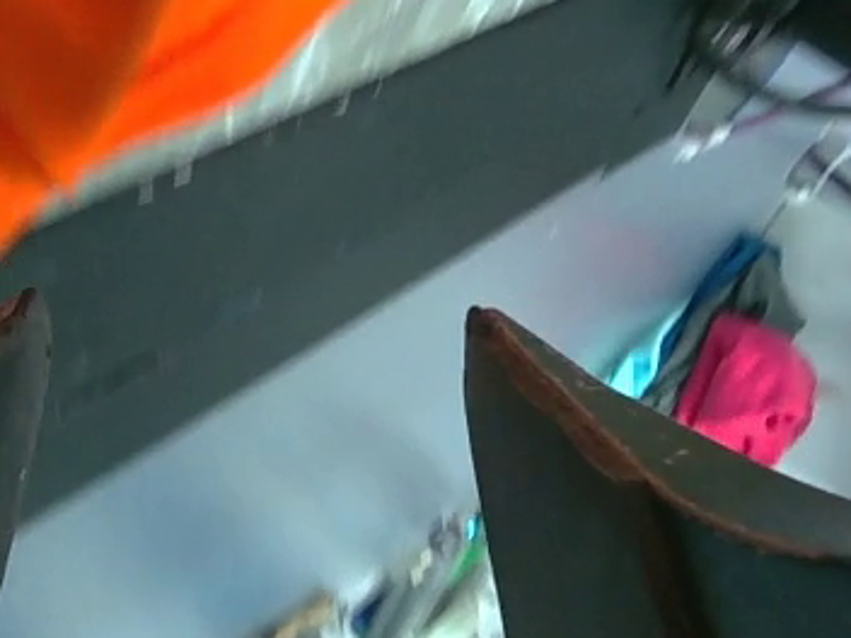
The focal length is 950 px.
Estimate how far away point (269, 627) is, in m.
0.561
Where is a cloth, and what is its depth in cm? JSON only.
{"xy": [748, 395], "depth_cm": 72.8}
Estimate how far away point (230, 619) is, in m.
0.506
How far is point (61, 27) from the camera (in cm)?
14.8
